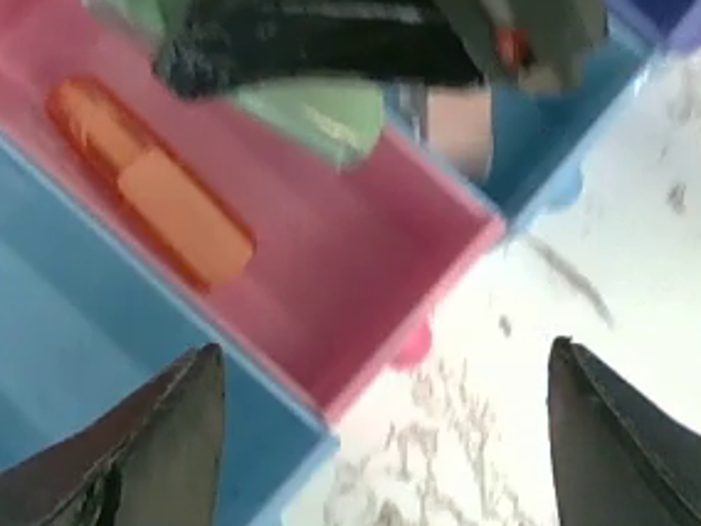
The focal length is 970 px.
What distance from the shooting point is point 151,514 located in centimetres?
10.5

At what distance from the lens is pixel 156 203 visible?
1.033ft

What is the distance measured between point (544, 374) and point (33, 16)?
21.7 cm

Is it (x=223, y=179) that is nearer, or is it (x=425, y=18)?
(x=425, y=18)

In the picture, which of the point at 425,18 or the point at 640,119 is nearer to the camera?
the point at 425,18

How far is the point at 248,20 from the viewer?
0.643 ft

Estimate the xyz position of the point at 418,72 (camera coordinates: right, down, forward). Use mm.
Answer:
(14, -39, 200)

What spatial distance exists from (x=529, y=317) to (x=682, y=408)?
0.07 metres

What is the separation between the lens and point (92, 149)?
12.55 inches

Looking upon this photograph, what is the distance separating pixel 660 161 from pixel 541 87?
8.03 inches

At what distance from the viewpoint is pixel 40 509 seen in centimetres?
8.7

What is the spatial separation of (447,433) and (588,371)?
0.700 feet

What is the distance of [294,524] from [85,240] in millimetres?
117

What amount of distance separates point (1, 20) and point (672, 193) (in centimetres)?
24.6

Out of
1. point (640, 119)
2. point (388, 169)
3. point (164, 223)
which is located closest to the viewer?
point (388, 169)

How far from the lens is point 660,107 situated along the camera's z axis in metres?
0.37

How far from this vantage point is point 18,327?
1.040 feet

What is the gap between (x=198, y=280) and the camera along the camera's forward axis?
316mm

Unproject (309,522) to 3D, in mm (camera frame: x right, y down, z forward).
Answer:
(-13, 86, 323)

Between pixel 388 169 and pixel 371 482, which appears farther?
pixel 371 482

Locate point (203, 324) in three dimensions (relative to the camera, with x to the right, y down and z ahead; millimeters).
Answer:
(-38, 16, 256)

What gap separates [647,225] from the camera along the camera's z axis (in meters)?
0.36

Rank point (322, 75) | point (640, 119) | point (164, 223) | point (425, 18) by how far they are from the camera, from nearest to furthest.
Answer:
1. point (425, 18)
2. point (322, 75)
3. point (164, 223)
4. point (640, 119)
